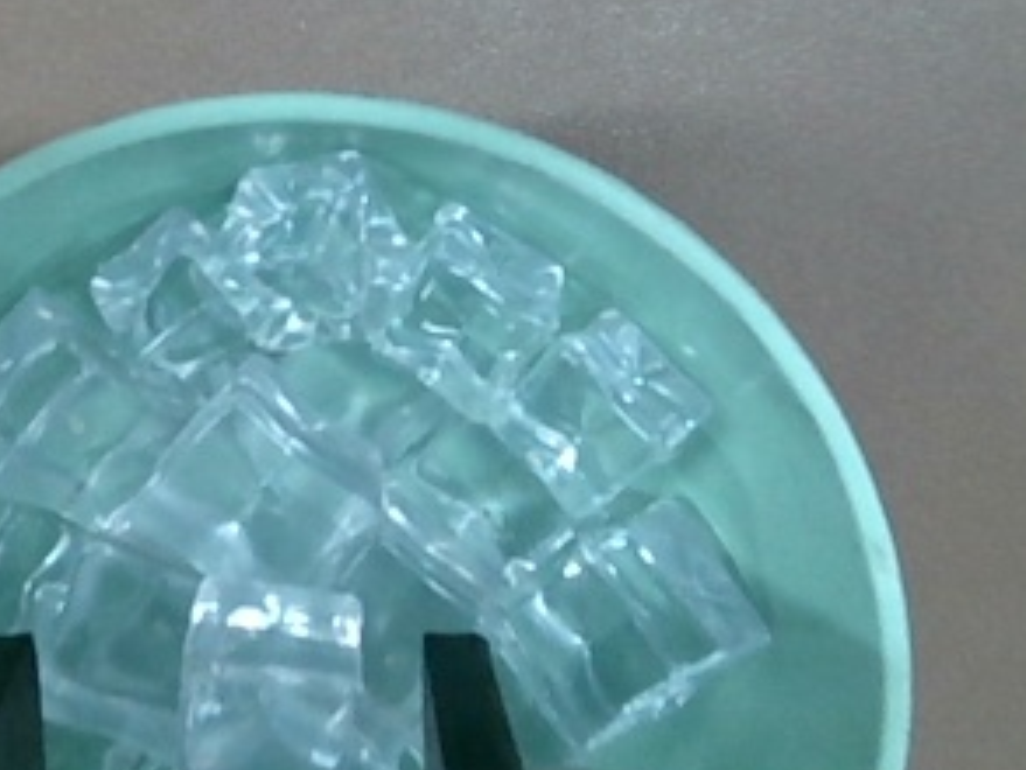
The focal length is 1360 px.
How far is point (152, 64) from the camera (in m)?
0.199
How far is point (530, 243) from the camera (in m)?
0.165
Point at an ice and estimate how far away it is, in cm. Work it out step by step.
Position in the image: (632, 610)
Opposite edges: (521, 686), (727, 560)
Apparent size = sqrt((727 - 521)^2 + (686 - 560)^2) = 241 px
Real size: about 3.2 cm
Depth = focal length * real size / apparent size = 1360 * 3.2 / 241 = 18.1 cm
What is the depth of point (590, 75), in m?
0.196
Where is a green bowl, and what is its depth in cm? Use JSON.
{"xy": [793, 733], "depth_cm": 16.0}
